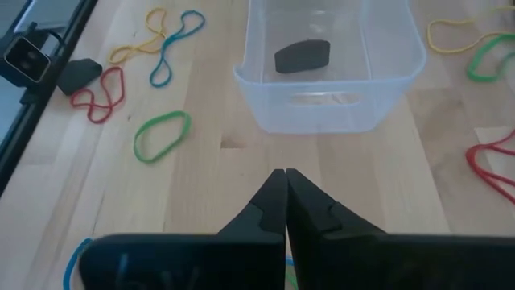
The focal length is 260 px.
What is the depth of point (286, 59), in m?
0.276
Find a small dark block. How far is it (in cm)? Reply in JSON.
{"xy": [304, 55], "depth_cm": 27.4}
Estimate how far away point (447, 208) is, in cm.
20.6
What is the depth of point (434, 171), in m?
0.221
